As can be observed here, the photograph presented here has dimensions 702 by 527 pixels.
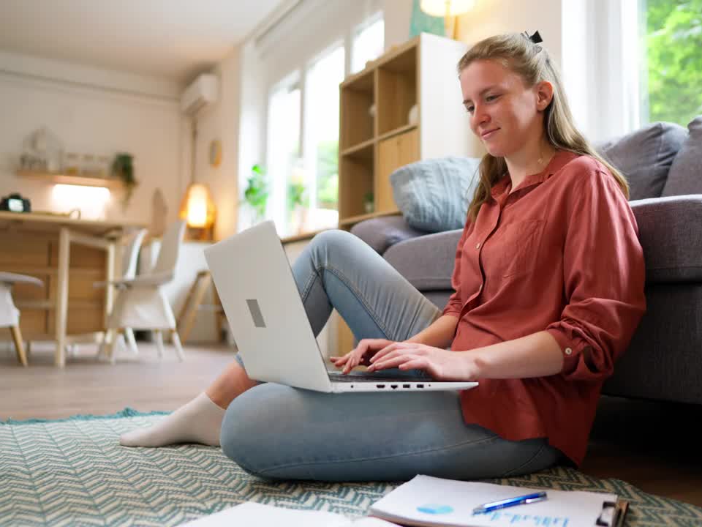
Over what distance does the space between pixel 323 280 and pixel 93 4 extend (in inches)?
200

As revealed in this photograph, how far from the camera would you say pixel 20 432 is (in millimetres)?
1680

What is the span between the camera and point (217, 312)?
235 inches

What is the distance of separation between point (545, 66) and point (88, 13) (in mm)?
5477

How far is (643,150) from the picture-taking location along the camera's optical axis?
194 cm

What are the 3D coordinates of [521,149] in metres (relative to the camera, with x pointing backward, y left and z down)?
(-1.19, -0.30, -0.20)

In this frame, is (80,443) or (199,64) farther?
(199,64)

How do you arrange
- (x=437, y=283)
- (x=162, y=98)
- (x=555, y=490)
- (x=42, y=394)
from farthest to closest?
(x=162, y=98) → (x=42, y=394) → (x=437, y=283) → (x=555, y=490)

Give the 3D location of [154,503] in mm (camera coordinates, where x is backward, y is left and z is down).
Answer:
(-1025, 287, 351)

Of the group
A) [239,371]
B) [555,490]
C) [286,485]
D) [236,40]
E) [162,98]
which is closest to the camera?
[555,490]

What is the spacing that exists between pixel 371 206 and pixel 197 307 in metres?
2.47

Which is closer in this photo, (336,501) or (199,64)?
(336,501)

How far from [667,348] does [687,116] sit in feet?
5.27

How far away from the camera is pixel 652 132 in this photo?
1.93 metres

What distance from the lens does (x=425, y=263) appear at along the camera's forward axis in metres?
2.08

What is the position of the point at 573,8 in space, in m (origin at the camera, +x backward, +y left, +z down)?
(-2.80, -0.92, -1.05)

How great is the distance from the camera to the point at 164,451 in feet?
4.64

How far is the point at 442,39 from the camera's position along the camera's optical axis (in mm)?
3131

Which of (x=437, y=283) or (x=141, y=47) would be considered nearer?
(x=437, y=283)

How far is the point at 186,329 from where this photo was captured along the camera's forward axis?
5.73m

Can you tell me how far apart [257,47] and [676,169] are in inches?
194

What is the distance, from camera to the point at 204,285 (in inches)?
231

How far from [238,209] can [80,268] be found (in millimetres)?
1646
